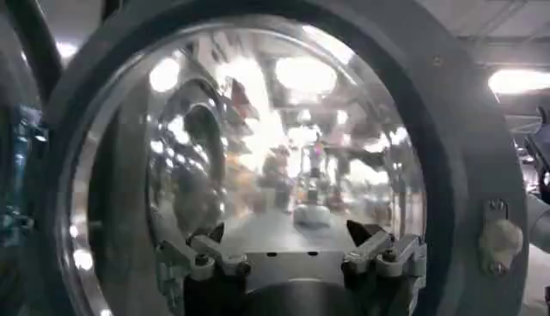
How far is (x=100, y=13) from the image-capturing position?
463mm
